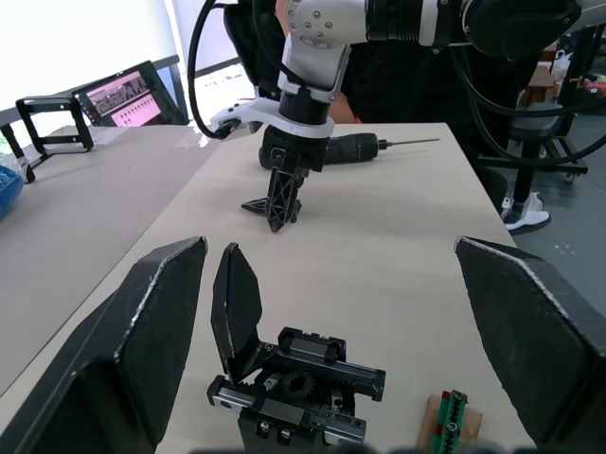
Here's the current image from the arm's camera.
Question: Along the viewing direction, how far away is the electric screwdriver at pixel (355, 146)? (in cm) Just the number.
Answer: 54.2

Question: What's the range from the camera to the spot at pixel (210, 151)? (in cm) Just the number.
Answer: 62.2

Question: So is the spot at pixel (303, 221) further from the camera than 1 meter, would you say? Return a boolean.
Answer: False

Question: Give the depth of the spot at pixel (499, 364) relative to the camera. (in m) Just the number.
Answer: 0.081

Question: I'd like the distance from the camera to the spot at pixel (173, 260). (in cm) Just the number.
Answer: 7.9

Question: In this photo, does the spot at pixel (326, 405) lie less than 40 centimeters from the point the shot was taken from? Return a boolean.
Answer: True

